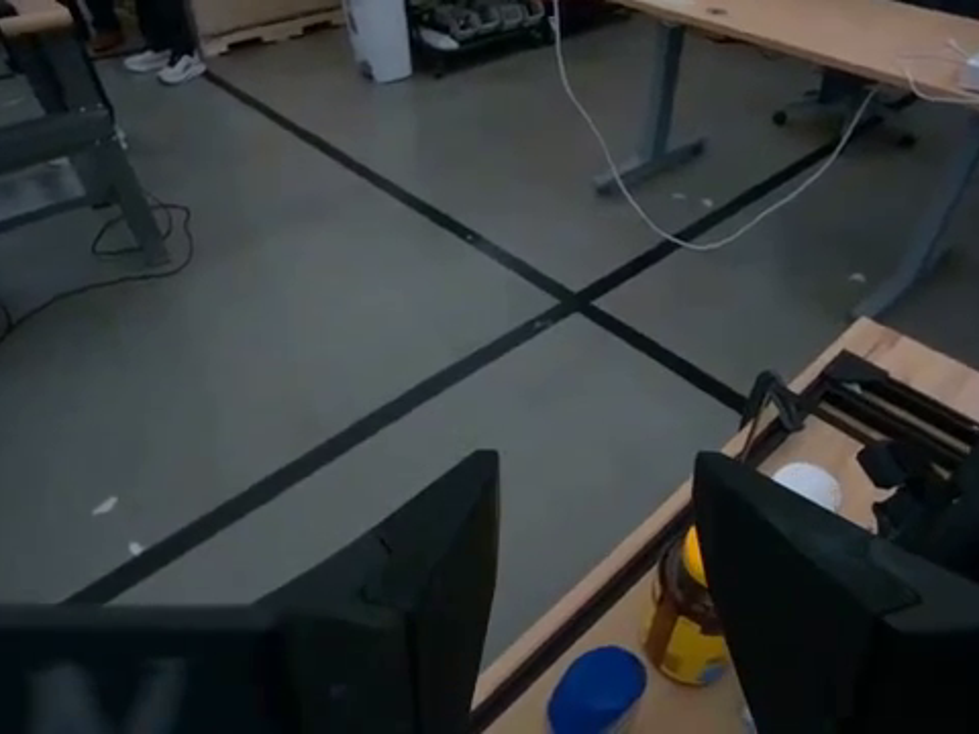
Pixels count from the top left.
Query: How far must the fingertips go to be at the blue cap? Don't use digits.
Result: Three hundred thirty-four millimetres
